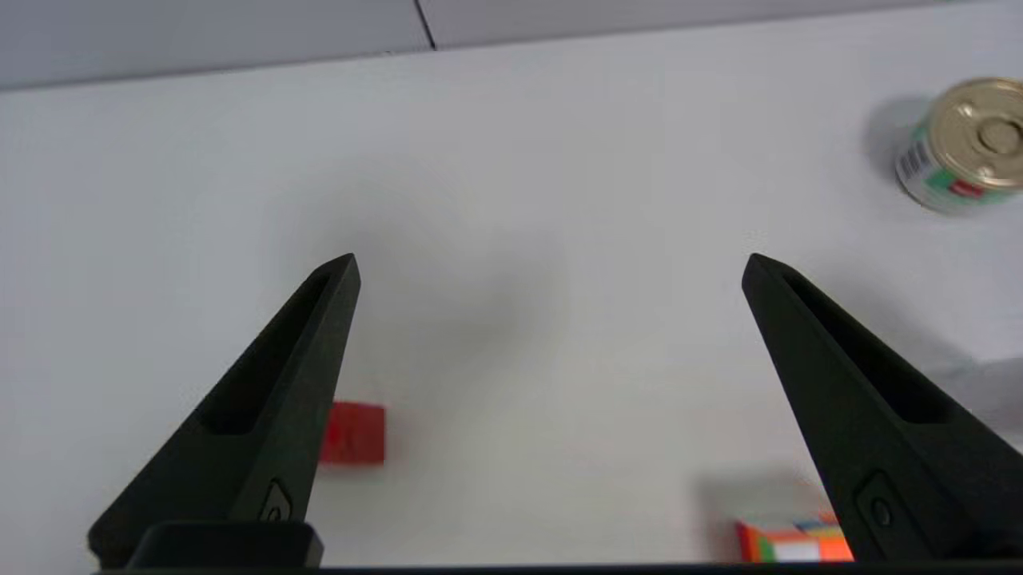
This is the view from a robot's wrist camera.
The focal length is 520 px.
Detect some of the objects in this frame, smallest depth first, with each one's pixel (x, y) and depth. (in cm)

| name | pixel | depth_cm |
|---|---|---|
| colorful puzzle cube | [821, 538] | 21.2 |
| red block | [355, 434] | 25.8 |
| small tin can | [965, 156] | 27.2 |

